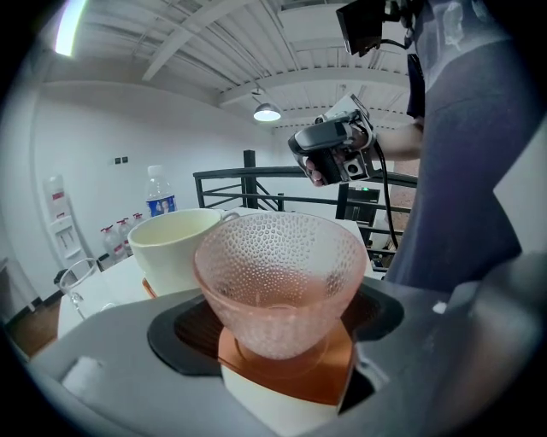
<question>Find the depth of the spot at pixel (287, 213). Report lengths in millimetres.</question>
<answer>104 mm</answer>
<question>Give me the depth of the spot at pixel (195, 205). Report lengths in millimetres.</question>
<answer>2131 mm</answer>
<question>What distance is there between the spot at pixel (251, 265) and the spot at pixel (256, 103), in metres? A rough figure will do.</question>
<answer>4.06 m</answer>
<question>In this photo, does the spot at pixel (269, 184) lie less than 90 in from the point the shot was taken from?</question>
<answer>no</answer>
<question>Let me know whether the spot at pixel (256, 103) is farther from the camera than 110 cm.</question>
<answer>yes</answer>
